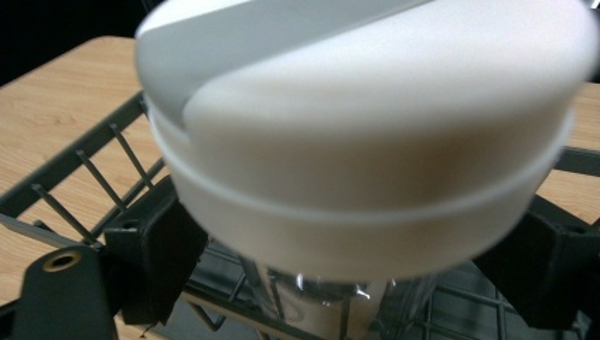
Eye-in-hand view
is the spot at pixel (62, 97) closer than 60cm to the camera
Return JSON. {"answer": true}
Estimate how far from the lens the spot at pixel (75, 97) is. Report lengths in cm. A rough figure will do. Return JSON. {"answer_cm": 37}
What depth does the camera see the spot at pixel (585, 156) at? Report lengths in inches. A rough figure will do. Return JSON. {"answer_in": 4}
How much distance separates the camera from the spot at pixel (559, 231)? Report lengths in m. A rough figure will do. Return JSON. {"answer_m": 0.06}
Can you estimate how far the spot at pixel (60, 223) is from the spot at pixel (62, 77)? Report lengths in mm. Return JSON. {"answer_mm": 274}
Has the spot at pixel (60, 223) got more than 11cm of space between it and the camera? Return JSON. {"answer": true}
